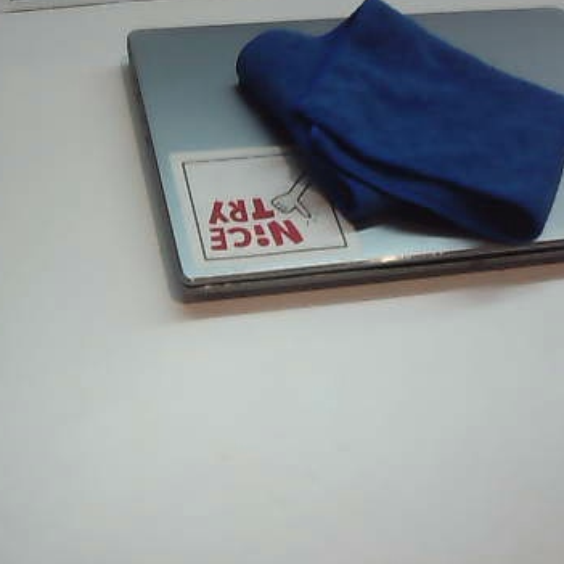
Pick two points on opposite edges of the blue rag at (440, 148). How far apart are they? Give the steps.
Actual size ~ 20.2 cm
Opposite edges: (245, 47), (550, 205)
Size in pixels = sqrt((550 - 245)**2 + (205 - 47)**2) = 343 px
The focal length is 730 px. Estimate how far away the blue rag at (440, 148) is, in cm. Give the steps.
Distance from the camera = focal length * actual size / size in pixels = 730 * 20.2 / 343 = 43.0 cm
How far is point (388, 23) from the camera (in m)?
0.468
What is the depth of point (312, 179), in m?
0.417
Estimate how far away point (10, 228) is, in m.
0.410
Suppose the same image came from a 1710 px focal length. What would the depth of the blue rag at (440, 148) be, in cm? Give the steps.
Distance from the camera = focal length * actual size / size in pixels = 1710 * 20.2 / 343 = 100.7 cm
